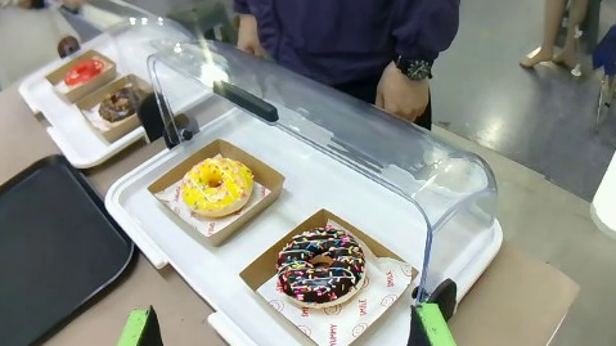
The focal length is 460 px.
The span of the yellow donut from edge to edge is 95 mm.
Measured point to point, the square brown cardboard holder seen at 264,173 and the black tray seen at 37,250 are 349 mm apart.
